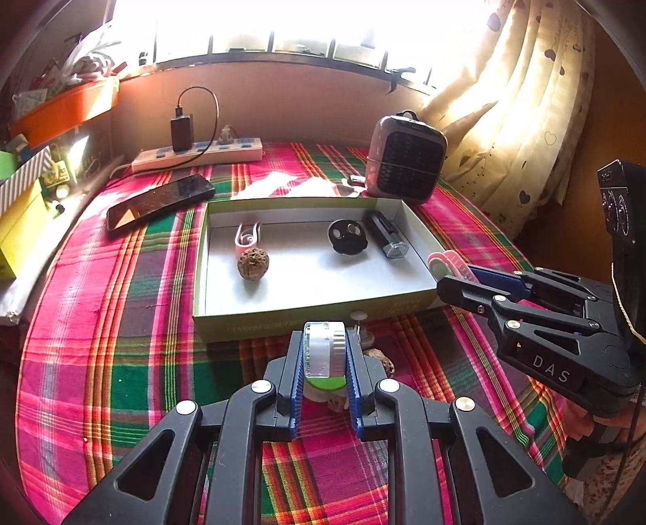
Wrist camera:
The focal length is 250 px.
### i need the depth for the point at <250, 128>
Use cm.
49.1 centimetres

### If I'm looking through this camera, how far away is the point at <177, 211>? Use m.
0.273 metres

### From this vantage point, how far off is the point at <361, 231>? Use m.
0.269 metres

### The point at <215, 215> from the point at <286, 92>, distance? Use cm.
40.6 centimetres

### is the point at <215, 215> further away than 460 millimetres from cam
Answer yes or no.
no

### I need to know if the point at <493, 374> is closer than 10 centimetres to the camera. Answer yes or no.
no

